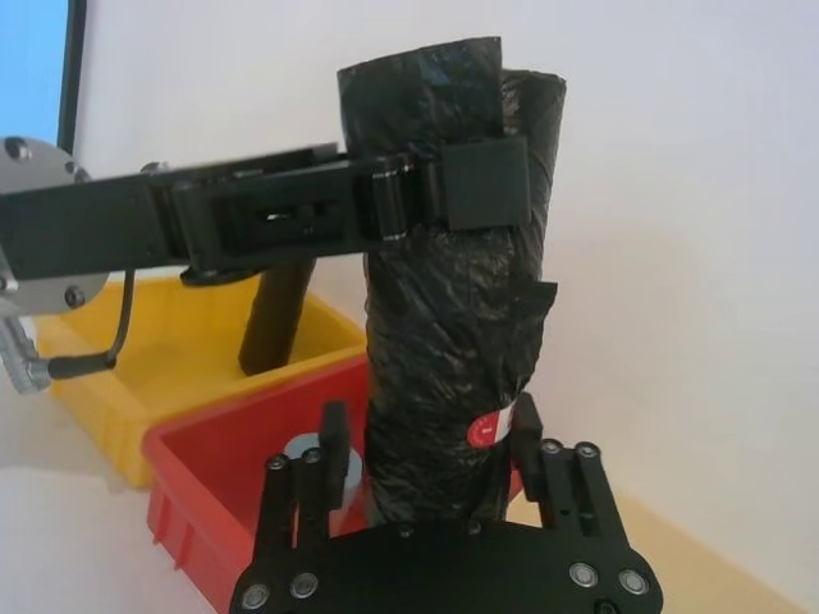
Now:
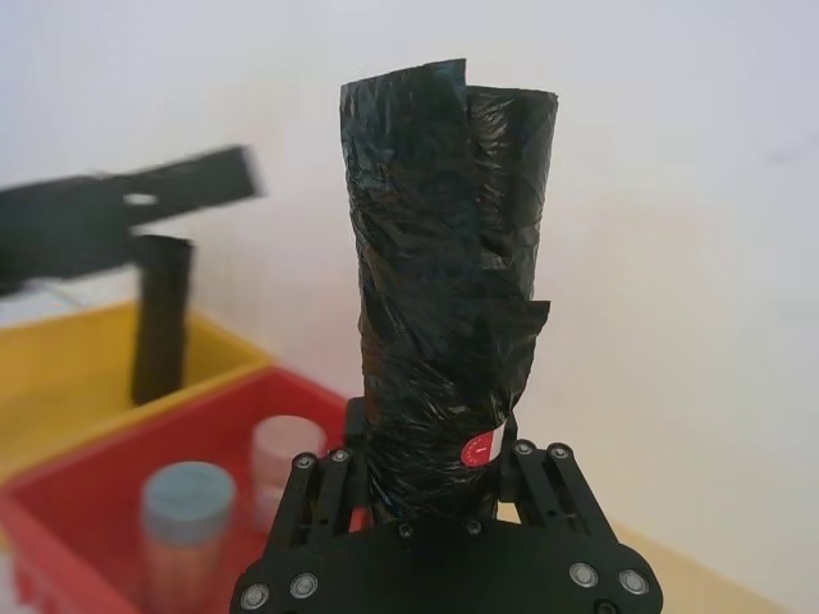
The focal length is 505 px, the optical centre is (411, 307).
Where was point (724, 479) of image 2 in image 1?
out of view
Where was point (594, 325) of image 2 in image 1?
[743, 360]
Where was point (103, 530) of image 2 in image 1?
[222, 488]
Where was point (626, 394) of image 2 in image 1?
[768, 437]
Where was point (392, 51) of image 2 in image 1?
[561, 54]
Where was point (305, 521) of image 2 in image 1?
on the gripper
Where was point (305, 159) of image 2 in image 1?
hidden
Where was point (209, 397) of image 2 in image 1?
[325, 375]
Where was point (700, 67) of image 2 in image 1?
out of view
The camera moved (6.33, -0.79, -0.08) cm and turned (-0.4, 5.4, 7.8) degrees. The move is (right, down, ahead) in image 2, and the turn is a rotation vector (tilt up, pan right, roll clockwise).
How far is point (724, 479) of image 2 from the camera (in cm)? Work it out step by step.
Match in image 1: out of view, so can't triangulate
Depth by eye ~ 33.8 cm
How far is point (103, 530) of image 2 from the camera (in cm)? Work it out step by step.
Match in image 1: (222, 488)
Lens distortion: small
Corrected for the turn = (222, 488) rotated by (0.4, -5.4, -7.8) degrees = (194, 519)
Parallax in x = 194 - 103 = 91 px
Pixels from centre = 194 - 411 = -217 px
Depth = (focal length * move right - pixels from centre * move ahead) / parallax = (505 * 6.33 - (-217) * (-0.08)) / 91 = (3196.65 - 17.36) / 91 = 3179.29 / 91 = 34.9 cm
